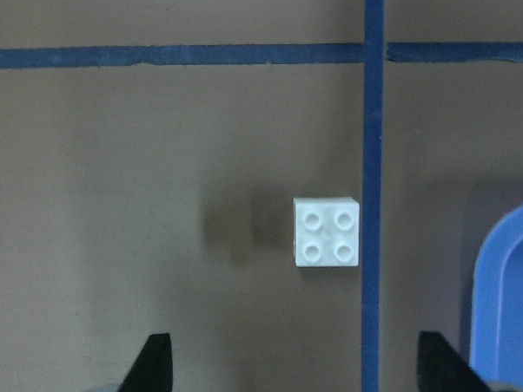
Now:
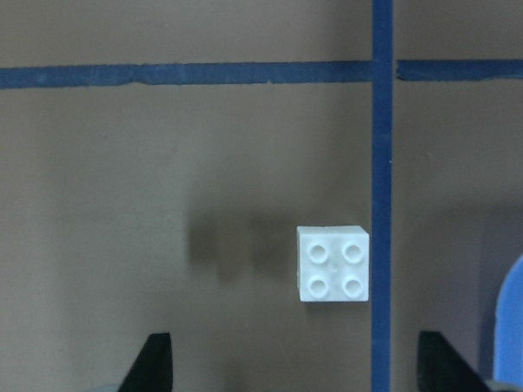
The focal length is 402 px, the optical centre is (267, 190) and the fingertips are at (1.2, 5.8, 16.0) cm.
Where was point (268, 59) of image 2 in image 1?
[267, 41]
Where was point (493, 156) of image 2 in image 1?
[476, 132]
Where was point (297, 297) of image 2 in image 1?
[293, 262]
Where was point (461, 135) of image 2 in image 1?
[447, 113]
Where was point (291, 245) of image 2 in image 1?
[288, 216]
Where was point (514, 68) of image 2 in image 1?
[498, 51]
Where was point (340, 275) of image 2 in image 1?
[333, 241]
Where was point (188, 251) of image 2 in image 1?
[193, 221]
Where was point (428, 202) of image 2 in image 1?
[415, 176]
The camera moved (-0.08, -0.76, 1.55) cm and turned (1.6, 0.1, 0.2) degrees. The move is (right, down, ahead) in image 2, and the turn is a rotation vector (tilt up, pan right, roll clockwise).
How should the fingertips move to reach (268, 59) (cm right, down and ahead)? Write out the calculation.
In image 1: (267, 41)
Lens distortion: small
With the camera's turn undone = (267, 41) rotated by (-1.6, -0.1, -0.2) degrees = (266, 54)
Shift in y = 54 - 59 = -5 px, too small to triangulate
Depth: about 18.9 cm
Right of the camera = (x - centre x) * depth / focal length = (268 - 267) * 18.9 / 402 = 0.0 cm
Down from the camera = (y - centre y) * depth / focal length = (59 - 190) * 18.9 / 402 = -6.2 cm
From the fingertips = (right, down, depth) - fingertips = (0.0, -6.2, 18.9) - (1.2, 5.8, 16.0) = (-1.2, -12.0, 2.9) cm
Between the fingers? no
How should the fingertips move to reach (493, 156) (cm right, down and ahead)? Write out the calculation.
In image 1: (476, 132)
Lens distortion: small
With the camera's turn undone = (476, 132) rotated by (-1.6, -0.1, -0.2) degrees = (474, 143)
Shift in x = 474 - 493 = -19 px
Pixels from centre = 474 - 267 = 207 px
Depth = (focal length * move right - pixels from centre * move ahead) / shift = (402 * (-0.08) - 207 * 1.55) / (-19) = (-32.16 - 320.85) / (-19) = -353.01 / (-19) = 18.6 cm
Right of the camera = (x - centre x) * depth / focal length = (493 - 267) * 18.6 / 402 = 10.5 cm
Down from the camera = (y - centre y) * depth / focal length = (156 - 190) * 18.6 / 402 = -1.6 cm
From the fingertips = (right, down, depth) - fingertips = (10.5, -1.6, 18.6) - (1.2, 5.8, 16.0) = (9.3, -7.4, 2.6) cm
Between the fingers? no
